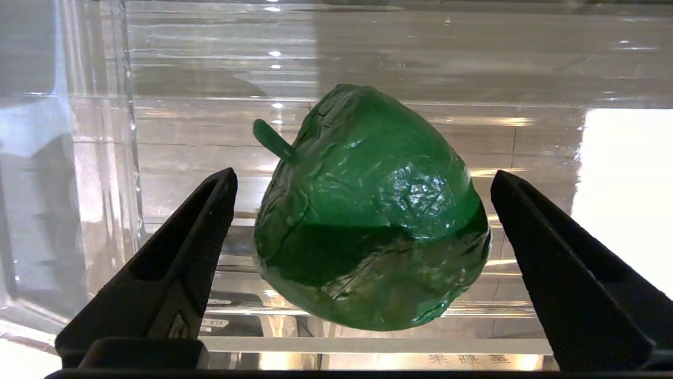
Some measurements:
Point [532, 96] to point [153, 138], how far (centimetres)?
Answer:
25.0 cm.
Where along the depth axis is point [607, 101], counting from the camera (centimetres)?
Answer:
20.4 cm.
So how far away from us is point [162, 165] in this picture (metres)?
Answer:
0.233 m.
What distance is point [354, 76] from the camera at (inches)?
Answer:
8.5 in.
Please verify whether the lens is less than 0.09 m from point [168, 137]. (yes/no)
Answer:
No.
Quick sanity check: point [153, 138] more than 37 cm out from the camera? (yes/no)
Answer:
No.
